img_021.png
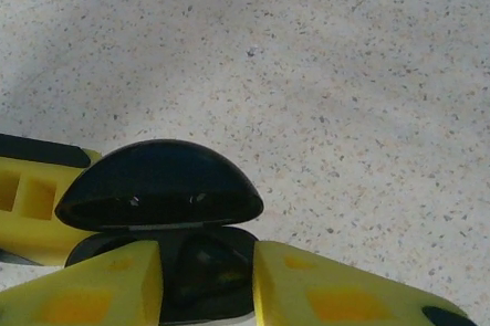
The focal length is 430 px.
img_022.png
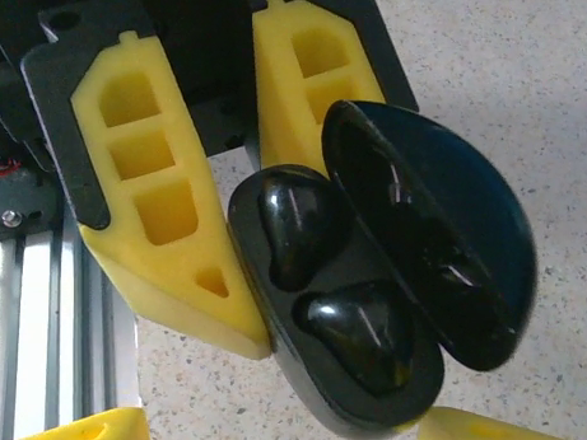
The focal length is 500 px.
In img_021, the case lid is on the left.
